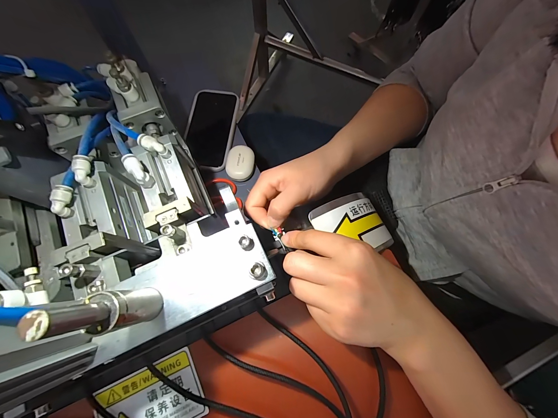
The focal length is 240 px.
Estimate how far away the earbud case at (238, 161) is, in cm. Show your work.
Endpoints: (239, 145), (239, 181)
Physical size ≈ 6.0 cm
Size in the image = 181 - 145 = 36 px
Distance from the camera = focal length × physical size / size in the image = 240 × 6.0 / 36 = 40.0 cm
